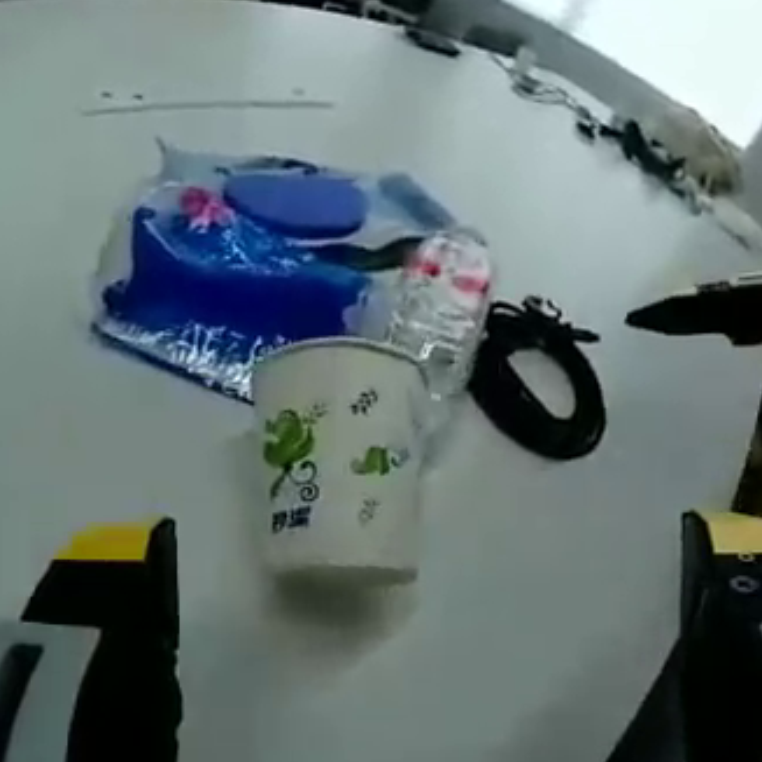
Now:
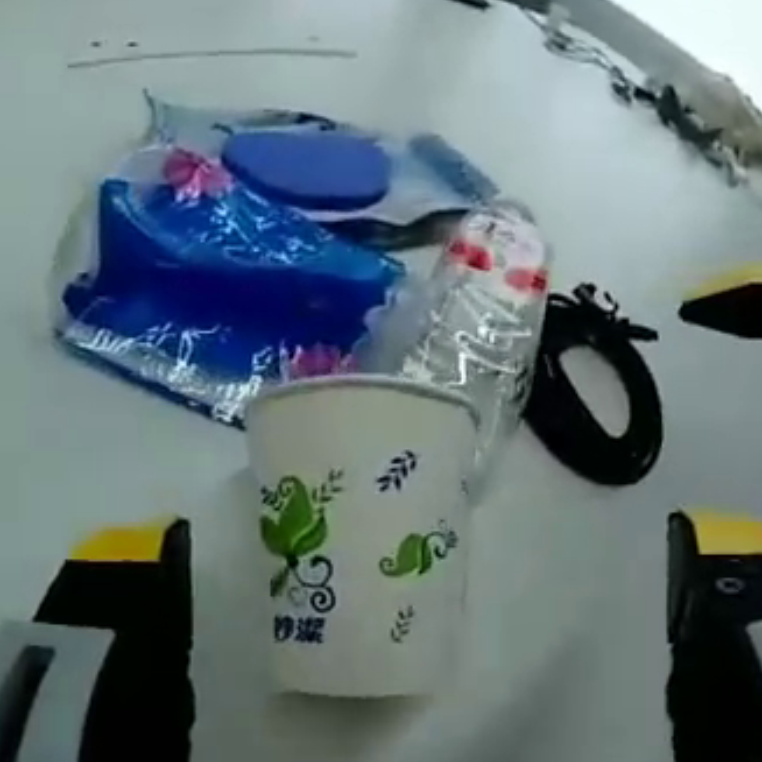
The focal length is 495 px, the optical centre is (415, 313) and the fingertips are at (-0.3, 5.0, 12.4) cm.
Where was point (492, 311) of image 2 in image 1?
[443, 307]
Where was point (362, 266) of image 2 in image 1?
[340, 275]
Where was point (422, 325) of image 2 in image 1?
[388, 320]
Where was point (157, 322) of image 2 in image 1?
[179, 320]
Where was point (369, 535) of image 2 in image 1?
[344, 444]
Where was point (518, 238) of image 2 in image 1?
[468, 255]
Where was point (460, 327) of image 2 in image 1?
[418, 320]
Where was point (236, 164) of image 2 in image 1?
[236, 201]
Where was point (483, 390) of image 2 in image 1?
[438, 370]
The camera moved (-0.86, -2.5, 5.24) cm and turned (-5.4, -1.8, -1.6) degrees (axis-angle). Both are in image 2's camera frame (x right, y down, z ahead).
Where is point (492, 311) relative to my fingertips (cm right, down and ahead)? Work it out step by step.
Match in image 1: (443, 307)
Lens distortion: small
With the camera's turn undone = (443, 307) rotated by (5.4, 1.8, 1.6) degrees = (460, 261)
Shift in y = 261 - 311 = -50 px
Pixels from centre = 261 - 313 = -52 px
Depth = (focal length * move down - pixels from centre * move ahead) / shift = (495 * (-2.5) - (-52) * 5.24) / (-50) = (-1237.5 - (-272.48)) / (-50) = -965.02 / (-50) = 19.3 cm
Right of the camera = (x - centre x) * depth / focal length = (492 - 415) * 19.3 / 495 = 3.0 cm
Down from the camera = (y - centre y) * depth / focal length = (311 - 313) * 19.3 / 495 = -0.1 cm
From the fingertips = (right, down, depth) - fingertips = (3.0, -0.1, 19.3) - (-0.3, 5.0, 12.4) = (3.3, -5.1, 6.9) cm
If I closed now, would that point be between the fingertips? no
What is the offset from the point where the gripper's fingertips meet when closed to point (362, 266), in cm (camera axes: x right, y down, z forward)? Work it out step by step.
Match in image 1: (340, 275)
Lens distortion: small
With the camera's turn undone = (340, 275) rotated by (5.4, 1.8, 1.6) degrees = (357, 226)
Shift in y = 226 - 266 = -40 px
Pixels from centre = 226 - 313 = -87 px
Depth = (focal length * move down - pixels from centre * move ahead) / shift = (495 * (-2.5) - (-87) * 5.24) / (-40) = (-1237.5 - (-455.88)) / (-40) = -781.62 / (-40) = 19.5 cm
Right of the camera = (x - centre x) * depth / focal length = (362 - 415) * 19.5 / 495 = -2.1 cm
Down from the camera = (y - centre y) * depth / focal length = (266 - 313) * 19.5 / 495 = -1.9 cm
From the fingertips = (right, down, depth) - fingertips = (-2.1, -1.9, 19.5) - (-0.3, 5.0, 12.4) = (-1.8, -6.9, 7.1) cm
If I closed now, would that point be between the fingertips? no
